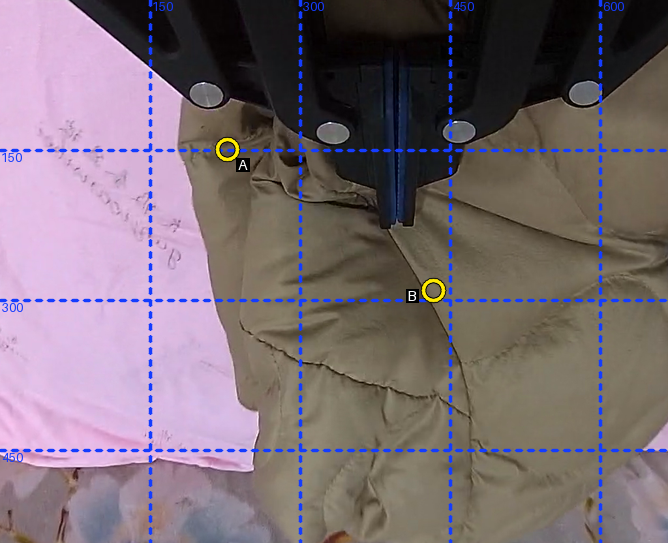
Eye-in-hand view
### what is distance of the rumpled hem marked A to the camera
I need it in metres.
Around 0.120 m

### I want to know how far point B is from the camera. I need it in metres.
Around 0.126 m

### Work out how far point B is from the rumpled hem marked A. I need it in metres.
Around 0.079 m

